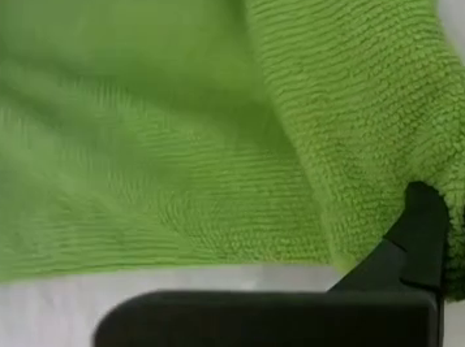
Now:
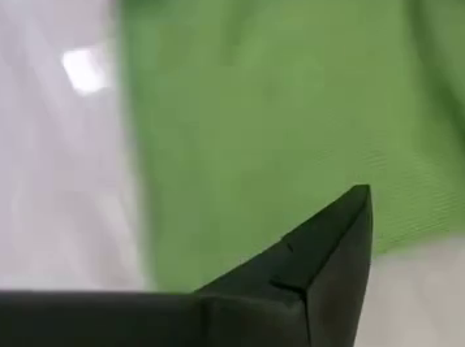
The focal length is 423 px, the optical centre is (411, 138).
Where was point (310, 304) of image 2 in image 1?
on the gripper
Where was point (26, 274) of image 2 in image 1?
out of view
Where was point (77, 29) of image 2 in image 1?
out of view
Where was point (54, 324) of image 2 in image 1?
on the gripper
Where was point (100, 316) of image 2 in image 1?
on the gripper
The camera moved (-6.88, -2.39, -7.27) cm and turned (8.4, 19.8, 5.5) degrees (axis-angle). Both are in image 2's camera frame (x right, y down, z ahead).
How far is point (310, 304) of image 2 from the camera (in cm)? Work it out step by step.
Same point in image 1: it moves with the camera, so can't triangulate
Depth by eye ≈ 6.0 cm
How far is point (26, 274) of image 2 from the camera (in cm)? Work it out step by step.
Same point in image 1: out of view, so can't triangulate
Depth by eye ≈ 14.4 cm
